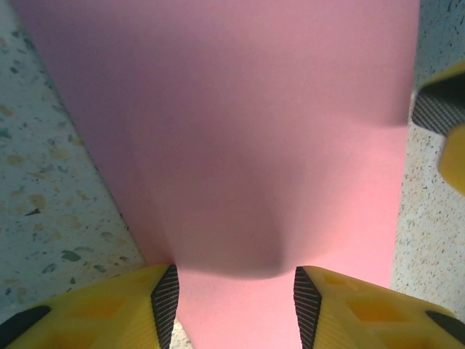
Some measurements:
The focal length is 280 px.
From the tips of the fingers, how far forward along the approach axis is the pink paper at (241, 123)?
About 0.025 meters along the axis.

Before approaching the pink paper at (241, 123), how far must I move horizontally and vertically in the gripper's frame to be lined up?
It's 0.001 meters to the right and 0.045 meters up in the gripper's frame.

